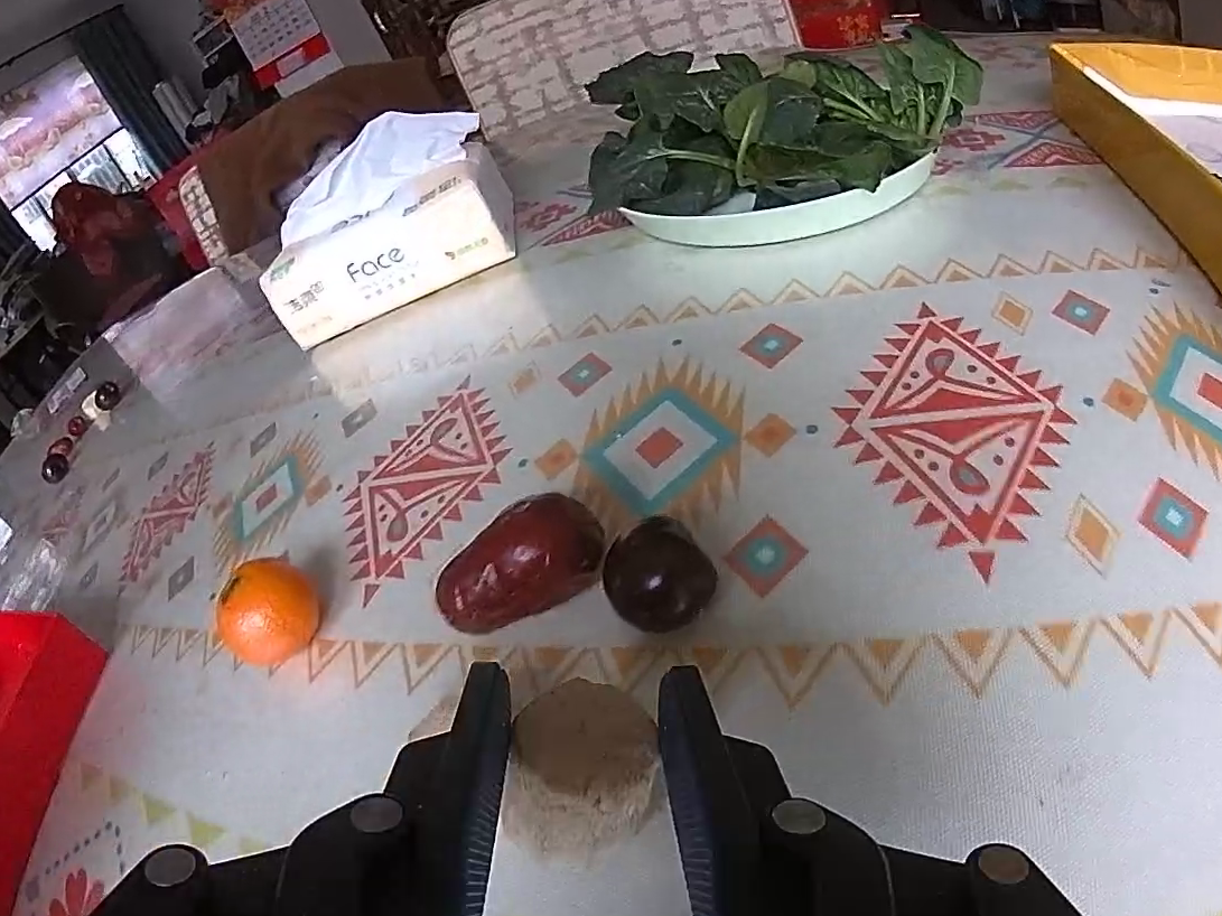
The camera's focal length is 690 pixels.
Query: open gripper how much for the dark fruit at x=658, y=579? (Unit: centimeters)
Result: 2.5
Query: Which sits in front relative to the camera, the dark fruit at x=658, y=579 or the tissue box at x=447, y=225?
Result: dark fruit
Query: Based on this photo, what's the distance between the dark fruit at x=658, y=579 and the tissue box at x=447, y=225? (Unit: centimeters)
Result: 25.5
